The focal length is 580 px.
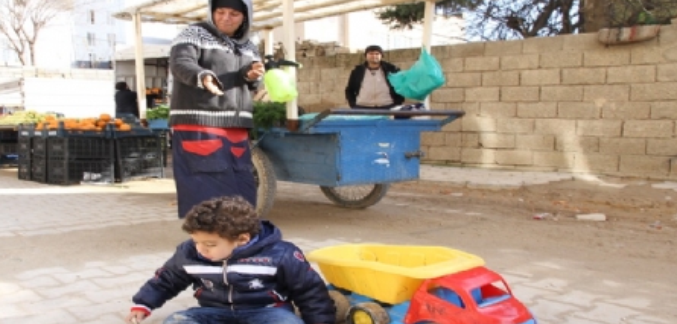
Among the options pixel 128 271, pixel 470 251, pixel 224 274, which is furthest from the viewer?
pixel 470 251

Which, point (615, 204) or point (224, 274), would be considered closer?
point (224, 274)

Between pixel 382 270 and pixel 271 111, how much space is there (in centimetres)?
269

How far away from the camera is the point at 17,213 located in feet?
19.6

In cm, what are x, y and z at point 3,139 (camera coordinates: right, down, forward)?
(-666, -46, 1124)

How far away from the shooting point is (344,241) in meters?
4.79

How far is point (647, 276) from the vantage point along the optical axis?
3907 mm

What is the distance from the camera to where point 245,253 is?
95.7 inches

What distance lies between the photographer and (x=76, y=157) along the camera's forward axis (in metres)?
8.38

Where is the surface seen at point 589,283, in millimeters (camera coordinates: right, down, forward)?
(1544, 752, 3671)

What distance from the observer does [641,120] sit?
24.4 ft

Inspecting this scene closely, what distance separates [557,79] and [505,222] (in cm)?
315

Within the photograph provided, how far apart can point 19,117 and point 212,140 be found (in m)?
9.01

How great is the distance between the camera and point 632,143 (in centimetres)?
752

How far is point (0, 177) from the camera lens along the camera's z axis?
9.62 m

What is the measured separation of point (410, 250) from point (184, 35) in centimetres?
182

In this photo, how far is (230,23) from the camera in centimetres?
350

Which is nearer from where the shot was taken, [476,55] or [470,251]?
[470,251]

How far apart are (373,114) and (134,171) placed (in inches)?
206

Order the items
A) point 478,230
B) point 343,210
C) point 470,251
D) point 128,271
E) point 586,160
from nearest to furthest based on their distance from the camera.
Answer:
point 128,271 → point 470,251 → point 478,230 → point 343,210 → point 586,160

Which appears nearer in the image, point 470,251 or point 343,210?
point 470,251

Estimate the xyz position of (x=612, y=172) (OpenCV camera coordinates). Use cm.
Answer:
(351, 14, 770)

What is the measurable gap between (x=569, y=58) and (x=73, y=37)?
33.3 m
